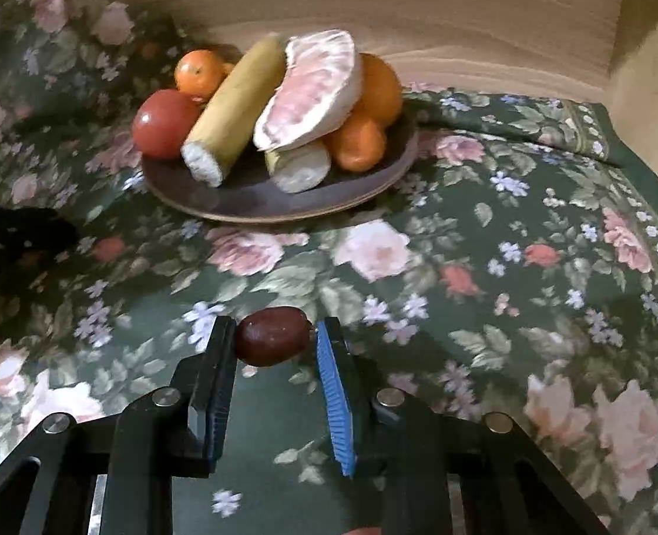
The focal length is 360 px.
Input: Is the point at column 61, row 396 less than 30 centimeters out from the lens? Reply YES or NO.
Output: YES
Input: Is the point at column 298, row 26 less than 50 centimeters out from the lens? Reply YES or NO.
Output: YES
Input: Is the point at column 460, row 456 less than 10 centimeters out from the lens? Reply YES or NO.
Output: YES
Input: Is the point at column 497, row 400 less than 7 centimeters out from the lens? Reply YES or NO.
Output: NO
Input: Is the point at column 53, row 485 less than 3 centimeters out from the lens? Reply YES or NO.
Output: NO
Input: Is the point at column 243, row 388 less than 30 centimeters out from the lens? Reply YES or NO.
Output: YES
